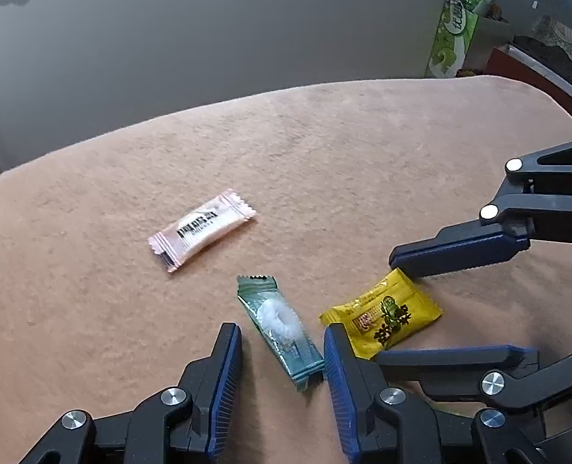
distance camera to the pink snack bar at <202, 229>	15.0 cm
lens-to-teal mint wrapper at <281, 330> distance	11.6 cm
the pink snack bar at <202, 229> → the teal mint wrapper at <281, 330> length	6.2 cm
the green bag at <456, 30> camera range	64.5 cm
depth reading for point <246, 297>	12.6 cm
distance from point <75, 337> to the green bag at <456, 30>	92.1 cm
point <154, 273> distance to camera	14.0 cm
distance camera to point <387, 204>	17.1 cm
